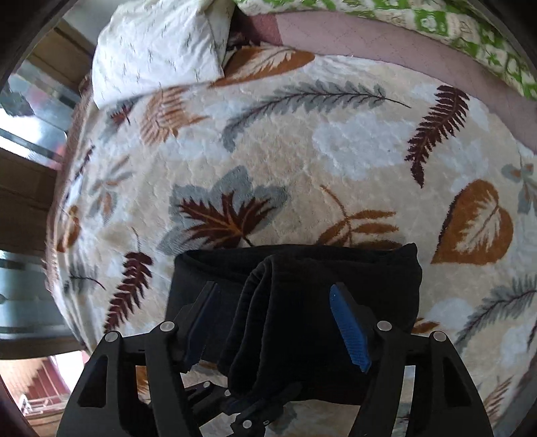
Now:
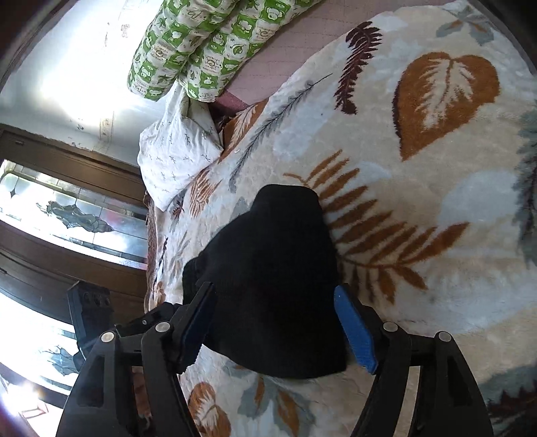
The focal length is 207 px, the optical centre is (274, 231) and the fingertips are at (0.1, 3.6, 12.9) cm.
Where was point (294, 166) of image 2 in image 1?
[340, 187]
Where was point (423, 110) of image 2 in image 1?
[463, 236]
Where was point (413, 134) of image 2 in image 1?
[447, 246]
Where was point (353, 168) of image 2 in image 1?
[398, 241]
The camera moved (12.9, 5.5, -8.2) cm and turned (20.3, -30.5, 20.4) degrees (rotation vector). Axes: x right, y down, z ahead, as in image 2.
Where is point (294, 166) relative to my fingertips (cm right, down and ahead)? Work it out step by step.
Same point in image 1: (340, 187)
Lens distortion: small
With the camera's turn undone = (340, 187) rotated by (-20.3, 30.5, -20.4) degrees = (480, 207)
Shift in x = 480 − 294 = 186 px
Pixels from centre = 480 − 274 = 206 px
Depth = (focal length × move right − pixels from centre × move ahead) ÷ shift = (207 × 12.9 − 206 × (-8.2)) ÷ 186 = (2670.3 − (-1689.2)) ÷ 186 = 4359.5 ÷ 186 = 23.4 cm
Right of the camera ≈ 2.4 cm
Down from the camera ≈ -7.7 cm
From the fingertips = (right, down, depth) − fingertips = (2.4, -7.7, 23.4) − (0.1, 3.6, 12.9) = (2.3, -11.3, 10.5) cm
Is that point where the fingertips would close? no
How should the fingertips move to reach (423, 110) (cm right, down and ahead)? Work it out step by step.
Same point in image 1: (463, 236)
Lens distortion: too large to triangulate
Depth by eye ≈ 12.0 cm
Right of the camera ≈ 12.8 cm
Down from the camera ≈ -10.4 cm
From the fingertips = (right, down, depth) − fingertips = (12.8, -10.4, 12.0) − (0.1, 3.6, 12.9) = (12.7, -14.0, -0.9) cm
Is that point where the fingertips would close? no
